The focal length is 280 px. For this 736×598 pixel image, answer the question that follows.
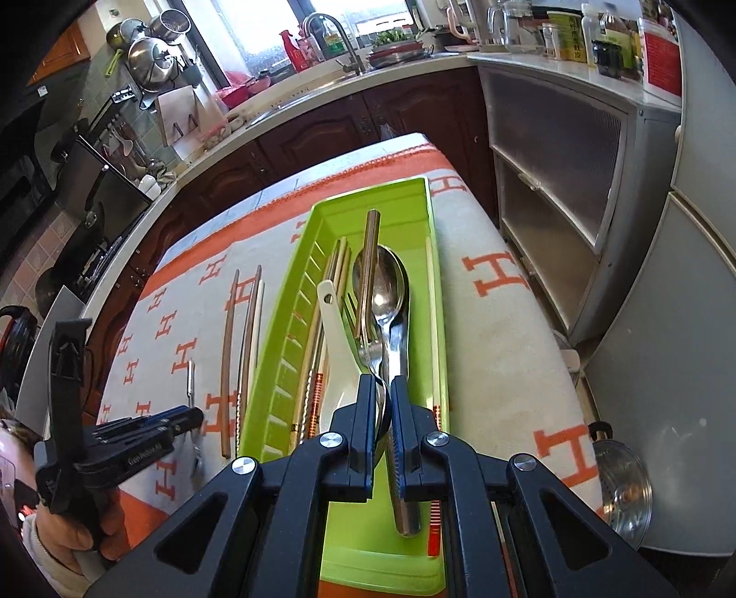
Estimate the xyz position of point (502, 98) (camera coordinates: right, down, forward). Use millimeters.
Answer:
(332, -592, 545)

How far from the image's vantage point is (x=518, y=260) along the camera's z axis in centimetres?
94.5

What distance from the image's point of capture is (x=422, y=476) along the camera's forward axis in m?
0.070

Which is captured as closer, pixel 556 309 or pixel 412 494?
pixel 412 494

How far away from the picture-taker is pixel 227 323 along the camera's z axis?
27.8 centimetres

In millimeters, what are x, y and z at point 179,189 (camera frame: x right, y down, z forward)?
(-727, -458, 751)

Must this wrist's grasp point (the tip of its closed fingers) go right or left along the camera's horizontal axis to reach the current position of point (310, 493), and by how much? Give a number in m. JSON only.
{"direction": "left", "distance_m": 0.018}

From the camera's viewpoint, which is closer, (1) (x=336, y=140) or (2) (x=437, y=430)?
(2) (x=437, y=430)

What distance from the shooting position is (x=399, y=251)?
0.252 meters

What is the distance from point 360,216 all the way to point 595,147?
17.31 inches

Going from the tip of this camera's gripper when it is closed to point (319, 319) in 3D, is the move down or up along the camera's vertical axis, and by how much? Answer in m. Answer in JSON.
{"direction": "up", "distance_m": 0.033}

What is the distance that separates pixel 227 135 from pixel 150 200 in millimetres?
473

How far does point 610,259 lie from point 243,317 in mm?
621

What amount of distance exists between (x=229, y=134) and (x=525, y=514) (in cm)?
142.7

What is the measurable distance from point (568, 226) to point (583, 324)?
262 millimetres

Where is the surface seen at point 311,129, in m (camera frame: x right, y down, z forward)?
(-0.216, -0.585, 0.727)

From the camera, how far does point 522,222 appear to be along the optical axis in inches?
32.21

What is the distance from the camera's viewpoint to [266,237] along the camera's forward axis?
0.361 metres

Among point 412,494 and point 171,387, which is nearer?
point 412,494

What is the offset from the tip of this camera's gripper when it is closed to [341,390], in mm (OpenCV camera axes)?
(-26, 11, 46)

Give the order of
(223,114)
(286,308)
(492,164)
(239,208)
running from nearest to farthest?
(286,308)
(239,208)
(492,164)
(223,114)

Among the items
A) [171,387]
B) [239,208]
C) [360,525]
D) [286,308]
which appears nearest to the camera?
[360,525]

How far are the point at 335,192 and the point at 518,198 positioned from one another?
684 mm

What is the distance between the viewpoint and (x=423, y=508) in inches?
5.03

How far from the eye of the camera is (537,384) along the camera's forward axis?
0.494ft

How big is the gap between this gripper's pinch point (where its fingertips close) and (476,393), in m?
0.067

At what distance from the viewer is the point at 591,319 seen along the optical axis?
1.851 feet
